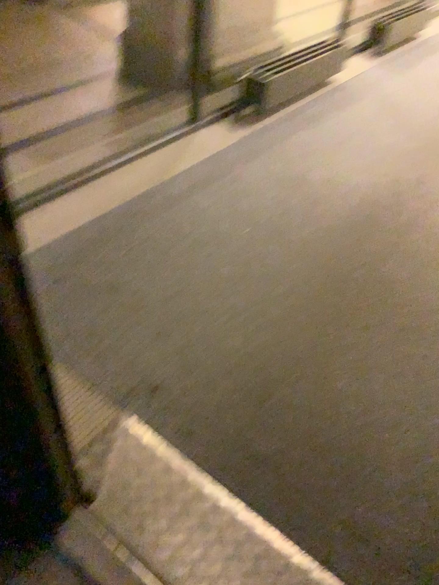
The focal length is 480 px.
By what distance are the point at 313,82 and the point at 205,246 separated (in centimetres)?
237

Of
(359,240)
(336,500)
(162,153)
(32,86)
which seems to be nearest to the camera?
(336,500)

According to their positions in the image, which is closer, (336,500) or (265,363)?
(336,500)

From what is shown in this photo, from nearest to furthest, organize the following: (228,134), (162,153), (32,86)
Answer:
1. (162,153)
2. (228,134)
3. (32,86)

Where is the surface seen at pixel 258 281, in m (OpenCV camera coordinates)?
(0.18, -0.02, 2.18)

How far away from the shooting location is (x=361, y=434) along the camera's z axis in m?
1.64

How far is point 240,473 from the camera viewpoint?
4.92 feet

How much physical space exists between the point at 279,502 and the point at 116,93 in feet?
10.6

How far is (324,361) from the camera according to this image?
6.10 feet

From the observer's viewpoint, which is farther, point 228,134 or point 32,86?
point 32,86

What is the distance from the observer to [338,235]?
98.0 inches

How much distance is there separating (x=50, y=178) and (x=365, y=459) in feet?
6.96

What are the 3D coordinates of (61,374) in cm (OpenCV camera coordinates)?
(-55, 31, 171)

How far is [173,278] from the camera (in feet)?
7.04

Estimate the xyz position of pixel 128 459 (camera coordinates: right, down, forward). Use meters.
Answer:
(-0.28, 0.53, 1.48)

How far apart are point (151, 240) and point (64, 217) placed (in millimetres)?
464

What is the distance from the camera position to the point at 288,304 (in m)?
2.08

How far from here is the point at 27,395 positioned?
946 mm

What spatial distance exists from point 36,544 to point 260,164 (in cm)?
235

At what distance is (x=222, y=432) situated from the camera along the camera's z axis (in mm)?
1600

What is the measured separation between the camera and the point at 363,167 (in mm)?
3082

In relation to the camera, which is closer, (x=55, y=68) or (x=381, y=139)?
(x=381, y=139)

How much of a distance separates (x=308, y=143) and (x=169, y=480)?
2493 millimetres
